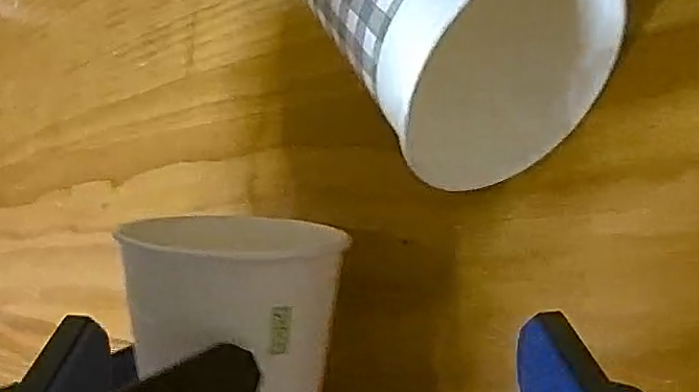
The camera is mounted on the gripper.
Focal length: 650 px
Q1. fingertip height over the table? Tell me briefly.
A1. I'd estimate 78 mm.

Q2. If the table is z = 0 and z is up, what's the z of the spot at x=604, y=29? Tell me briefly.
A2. It's 17 mm up.

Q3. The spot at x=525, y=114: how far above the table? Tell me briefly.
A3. It's 18 mm up.

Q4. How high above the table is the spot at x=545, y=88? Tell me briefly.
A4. It's 18 mm up.

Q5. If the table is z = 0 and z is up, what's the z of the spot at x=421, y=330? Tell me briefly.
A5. It's 0 mm up.

